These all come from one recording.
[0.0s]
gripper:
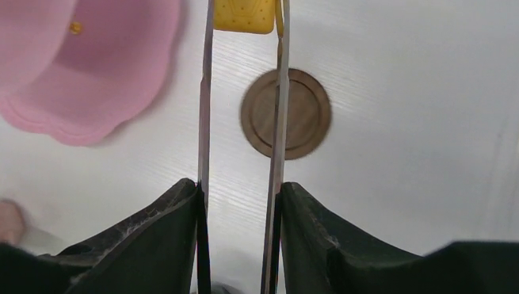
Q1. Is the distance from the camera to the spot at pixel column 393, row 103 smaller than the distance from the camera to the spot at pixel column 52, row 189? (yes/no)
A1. yes

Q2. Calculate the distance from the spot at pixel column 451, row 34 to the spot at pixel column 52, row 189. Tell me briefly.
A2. Best guess: 45.7 cm.

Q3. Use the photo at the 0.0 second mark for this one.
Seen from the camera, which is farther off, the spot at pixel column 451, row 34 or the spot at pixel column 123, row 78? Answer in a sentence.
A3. The spot at pixel column 123, row 78, it's more distant.

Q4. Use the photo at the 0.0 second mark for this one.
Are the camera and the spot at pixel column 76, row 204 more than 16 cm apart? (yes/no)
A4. yes

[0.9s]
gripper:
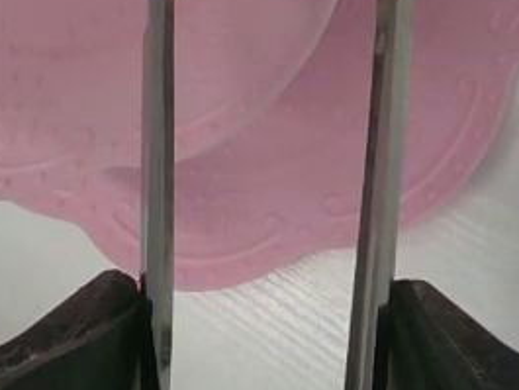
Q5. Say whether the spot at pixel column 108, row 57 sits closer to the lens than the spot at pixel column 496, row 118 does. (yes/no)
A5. yes

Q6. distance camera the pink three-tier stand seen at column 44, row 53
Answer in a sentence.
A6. Its depth is about 22.4 cm.

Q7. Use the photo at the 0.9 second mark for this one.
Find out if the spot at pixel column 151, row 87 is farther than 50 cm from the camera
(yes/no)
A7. no

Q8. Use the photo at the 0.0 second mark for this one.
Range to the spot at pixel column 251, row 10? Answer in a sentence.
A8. The spot at pixel column 251, row 10 sits about 16.7 cm away.

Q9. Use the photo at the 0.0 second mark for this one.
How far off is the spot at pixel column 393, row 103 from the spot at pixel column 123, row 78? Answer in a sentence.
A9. I get 27.8 cm.

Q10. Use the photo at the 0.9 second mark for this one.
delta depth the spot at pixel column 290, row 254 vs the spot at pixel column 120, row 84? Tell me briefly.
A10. Estimated 9.7 cm.

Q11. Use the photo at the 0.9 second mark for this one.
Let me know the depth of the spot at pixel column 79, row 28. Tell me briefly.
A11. Approximately 22.1 cm.

